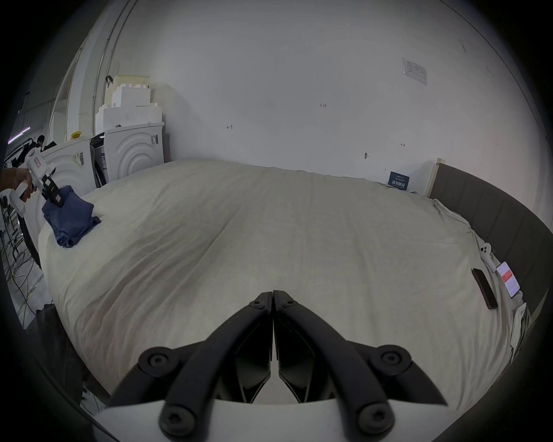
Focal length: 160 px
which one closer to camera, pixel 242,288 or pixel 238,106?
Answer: Pixel 242,288
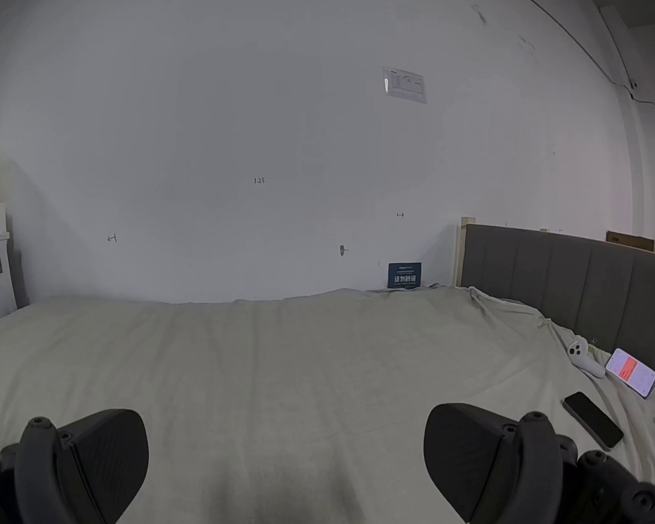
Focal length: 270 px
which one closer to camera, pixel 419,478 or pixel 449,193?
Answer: Pixel 419,478
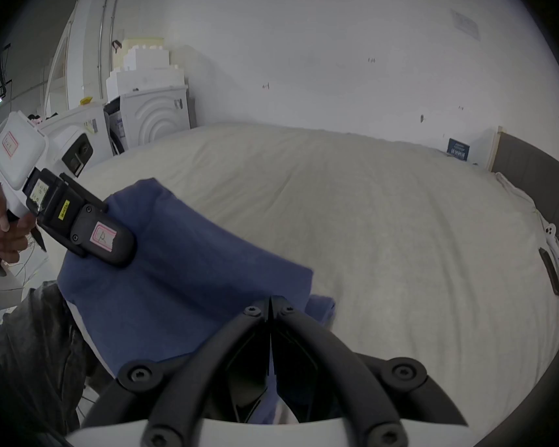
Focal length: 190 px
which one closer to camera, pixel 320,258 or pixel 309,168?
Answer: Pixel 320,258
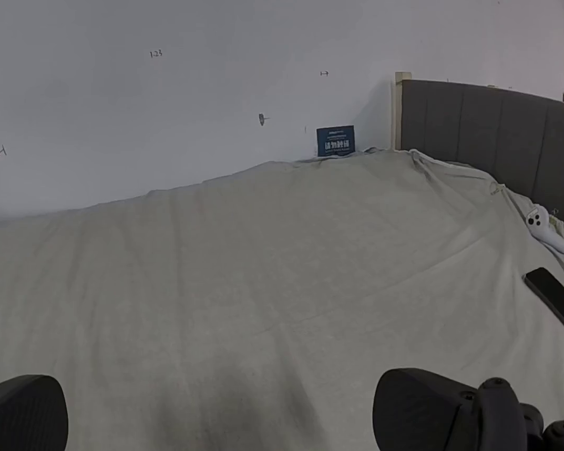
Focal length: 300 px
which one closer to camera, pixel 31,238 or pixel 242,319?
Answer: Pixel 242,319
